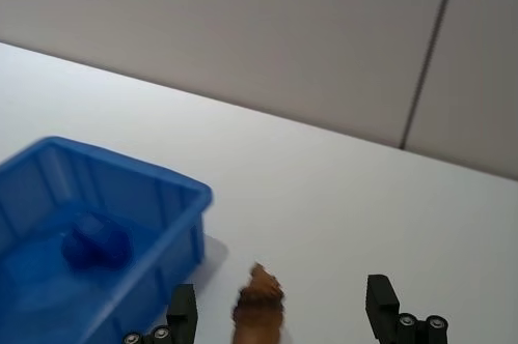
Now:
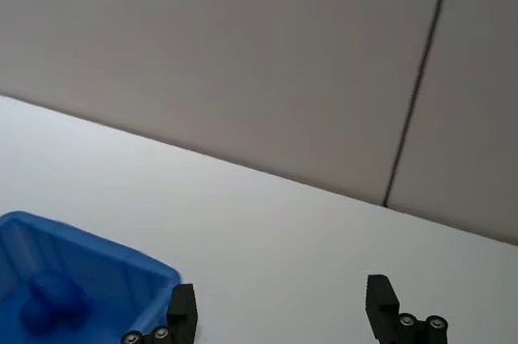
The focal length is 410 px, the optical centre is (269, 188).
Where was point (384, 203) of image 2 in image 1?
[402, 146]
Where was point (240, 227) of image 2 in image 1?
[261, 165]
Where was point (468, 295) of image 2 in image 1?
[484, 226]
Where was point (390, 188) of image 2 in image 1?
[407, 132]
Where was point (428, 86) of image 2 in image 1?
[448, 22]
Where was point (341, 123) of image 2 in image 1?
[360, 65]
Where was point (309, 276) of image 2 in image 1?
[330, 207]
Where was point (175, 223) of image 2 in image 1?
[199, 161]
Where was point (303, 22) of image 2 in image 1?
out of view
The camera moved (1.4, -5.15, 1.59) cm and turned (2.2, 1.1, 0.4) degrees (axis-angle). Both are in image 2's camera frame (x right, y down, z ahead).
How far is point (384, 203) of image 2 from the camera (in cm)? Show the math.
Same point in image 1: (402, 146)
Lens distortion: small
With the camera's turn undone = (402, 146) rotated by (-2.2, -1.1, -0.4) degrees = (393, 161)
Shift in y = 161 - 203 = -42 px
Pixels from centre = 161 - 188 = -27 px
Depth = (focal length * move down - pixels from centre * move ahead) / shift = (410 * (-5.15) - (-27) * 1.59) / (-42) = (-2111.5 - (-42.93)) / (-42) = -2068.57 / (-42) = 49.3 cm
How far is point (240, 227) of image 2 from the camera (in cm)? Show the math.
Same point in image 1: (261, 165)
Lens distortion: small
With the camera's turn undone = (261, 165) rotated by (-2.2, -1.1, -0.4) degrees = (253, 181)
Shift in y = 181 - 227 = -46 px
Pixels from centre = 181 - 188 = -7 px
Depth = (focal length * move down - pixels from centre * move ahead) / shift = (410 * (-5.15) - (-7) * 1.59) / (-46) = (-2111.5 - (-11.13)) / (-46) = -2100.37 / (-46) = 45.7 cm
